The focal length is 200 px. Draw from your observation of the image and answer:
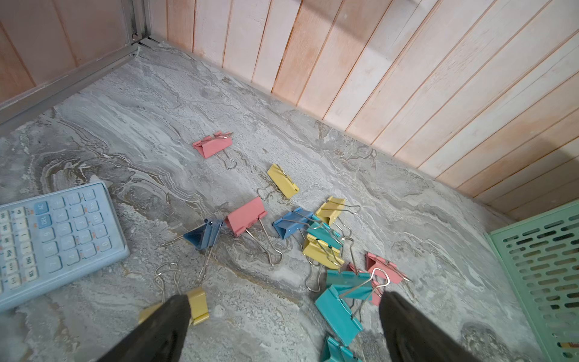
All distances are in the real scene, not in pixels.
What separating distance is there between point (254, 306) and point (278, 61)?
0.418m

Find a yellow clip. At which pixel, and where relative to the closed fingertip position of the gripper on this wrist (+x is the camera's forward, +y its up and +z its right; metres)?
[197, 303], offset (0.082, -0.047, -0.076)

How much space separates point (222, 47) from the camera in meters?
0.423

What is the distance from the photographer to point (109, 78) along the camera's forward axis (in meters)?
0.294

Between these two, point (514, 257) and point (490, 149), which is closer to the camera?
point (514, 257)

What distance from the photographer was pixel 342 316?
215 millimetres

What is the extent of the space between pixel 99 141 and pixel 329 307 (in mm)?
318

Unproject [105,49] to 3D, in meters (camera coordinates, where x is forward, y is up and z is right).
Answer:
(0.364, 0.228, -0.321)

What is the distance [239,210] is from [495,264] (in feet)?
1.702

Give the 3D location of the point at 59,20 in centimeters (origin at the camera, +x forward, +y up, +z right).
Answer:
(29.5, 22.5, -32.7)

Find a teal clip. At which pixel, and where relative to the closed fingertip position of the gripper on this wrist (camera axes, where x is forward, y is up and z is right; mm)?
[337, 312], offset (121, -77, 57)

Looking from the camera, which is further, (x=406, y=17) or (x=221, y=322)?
(x=406, y=17)

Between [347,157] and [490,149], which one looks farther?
[490,149]

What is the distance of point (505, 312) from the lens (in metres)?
0.341

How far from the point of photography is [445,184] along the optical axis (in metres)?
0.551

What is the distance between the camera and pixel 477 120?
434mm

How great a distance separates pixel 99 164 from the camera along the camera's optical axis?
22.5 cm

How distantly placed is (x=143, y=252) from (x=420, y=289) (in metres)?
0.363

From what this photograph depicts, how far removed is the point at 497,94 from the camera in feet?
1.305
